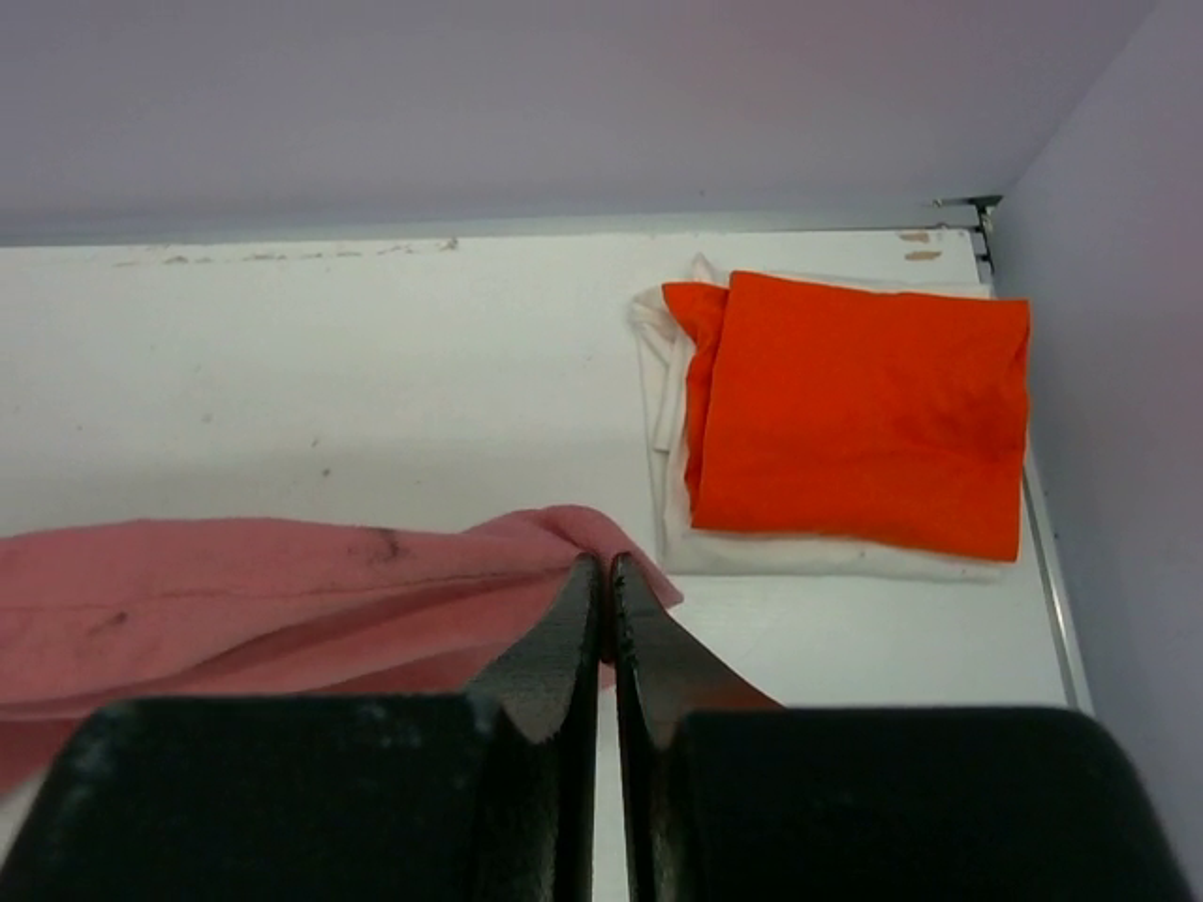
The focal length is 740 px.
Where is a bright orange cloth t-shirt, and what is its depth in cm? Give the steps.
Location: (858, 414)
Opposite edges: (687, 397), (1025, 432)
Size in the image = √((1025 - 687)² + (432 - 397)²) = 340 px
Real size ≈ 23.6 cm
Distance from the camera = focal length × real size / size in the image = 740 × 23.6 / 340 = 51.4 cm
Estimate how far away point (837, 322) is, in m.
0.54
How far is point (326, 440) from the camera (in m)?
0.57
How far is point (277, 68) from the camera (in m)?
0.49
